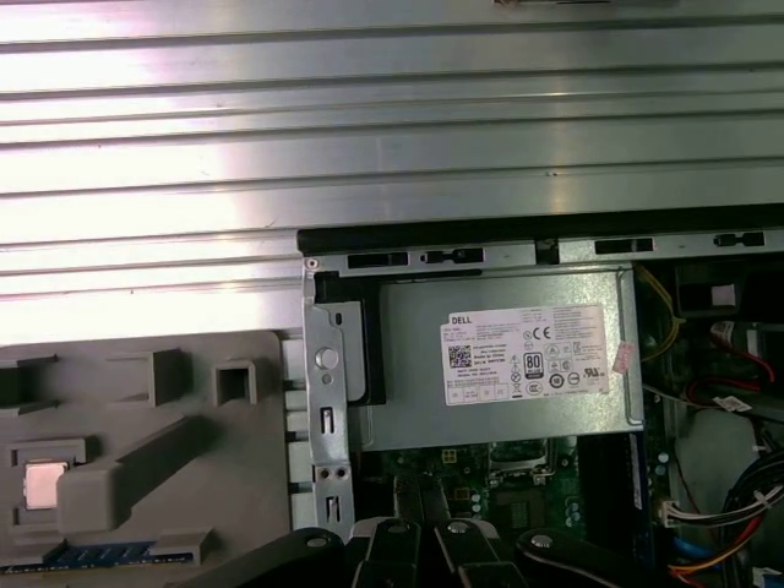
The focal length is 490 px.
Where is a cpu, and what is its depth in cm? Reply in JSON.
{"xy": [45, 483], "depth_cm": 35.2}
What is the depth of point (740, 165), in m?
0.399
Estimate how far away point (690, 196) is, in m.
0.397
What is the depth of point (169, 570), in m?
0.344
